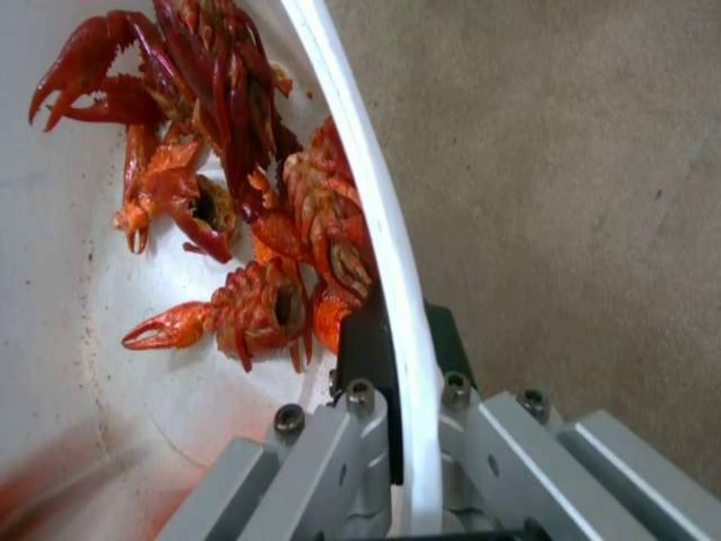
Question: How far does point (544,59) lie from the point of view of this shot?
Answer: 23.8 inches

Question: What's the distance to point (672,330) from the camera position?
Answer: 24.3 inches

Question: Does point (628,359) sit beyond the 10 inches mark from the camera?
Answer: yes

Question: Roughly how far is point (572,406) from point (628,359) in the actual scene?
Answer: 4.5 inches

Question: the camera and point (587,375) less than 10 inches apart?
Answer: no

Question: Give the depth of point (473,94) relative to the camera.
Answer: 25.6 inches

